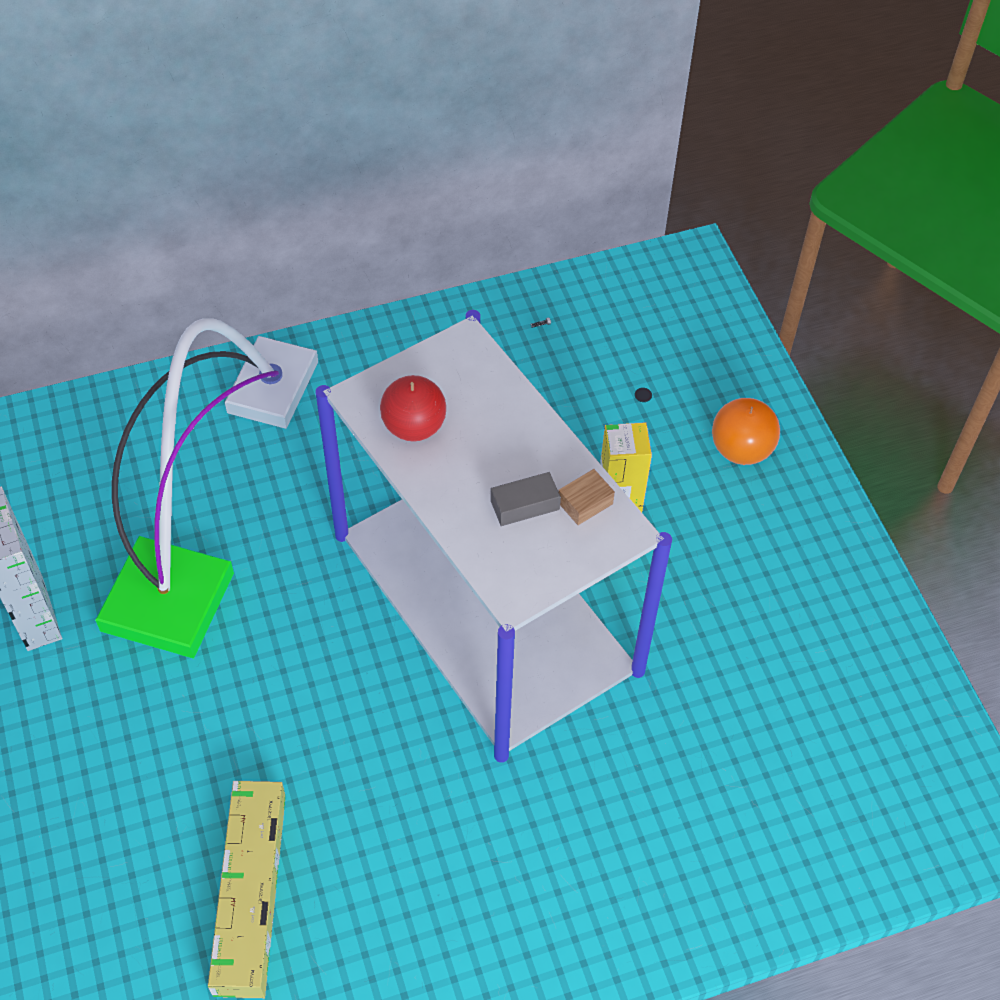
Question: Where along the depth axis is the box @ (247,890), counting from the camera? I need it in cm. Roughly is fine. Don't use digits.
Answer: one hundred fifty centimetres

Question: Please report the distance between the lens and the block @ (586,496). I need it in cm. Roughly is fine. Don't use digits.
Answer: one hundred forty-five centimetres

Question: Could you estimate how far the point at (442,578) is from the camera? I need it in cm. Roughly is fine. Don't use digits.
Answer: one hundred seventy-three centimetres

Question: Which is nearer to us in this shot, the point at (61,463) or the point at (584,565)?
Answer: the point at (584,565)

Question: Depth check: is the point at (259,384) in front of the point at (525,561) from the camera's point of view? Return a boolean.
Answer: false

Question: does the camera sit more than 400 centimetres from the point at (590,308)
Return a boolean.
Answer: false

